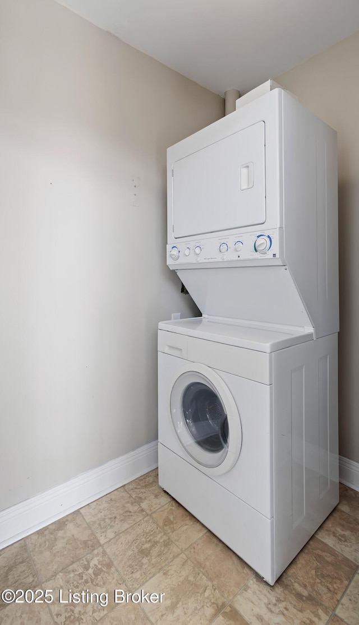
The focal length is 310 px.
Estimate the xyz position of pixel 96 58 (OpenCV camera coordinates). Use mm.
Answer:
(-444, -1367, 1684)

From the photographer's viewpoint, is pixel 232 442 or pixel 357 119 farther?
pixel 357 119

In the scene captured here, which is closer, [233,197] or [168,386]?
[233,197]

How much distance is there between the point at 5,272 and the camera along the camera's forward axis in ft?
4.73

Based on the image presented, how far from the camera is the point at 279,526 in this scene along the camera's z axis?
4.07ft

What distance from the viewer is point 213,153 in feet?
4.83

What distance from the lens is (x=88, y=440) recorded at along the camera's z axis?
175 cm

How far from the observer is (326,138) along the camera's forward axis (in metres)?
1.49

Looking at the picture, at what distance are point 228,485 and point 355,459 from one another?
934 mm

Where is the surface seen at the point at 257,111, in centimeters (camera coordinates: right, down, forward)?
(31, -81, 126)

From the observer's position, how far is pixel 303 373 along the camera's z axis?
136 centimetres

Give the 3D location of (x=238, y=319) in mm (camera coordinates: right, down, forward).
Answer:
(314, 36, 1682)

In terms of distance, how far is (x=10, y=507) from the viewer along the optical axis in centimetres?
150

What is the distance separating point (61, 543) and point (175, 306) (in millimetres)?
1408

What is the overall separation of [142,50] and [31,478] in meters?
2.46

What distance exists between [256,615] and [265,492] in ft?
1.35

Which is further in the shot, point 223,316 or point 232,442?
point 223,316

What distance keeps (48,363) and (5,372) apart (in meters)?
0.20

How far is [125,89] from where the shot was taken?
1812 mm

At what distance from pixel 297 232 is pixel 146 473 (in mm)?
1666

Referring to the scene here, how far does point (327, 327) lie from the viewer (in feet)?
5.01
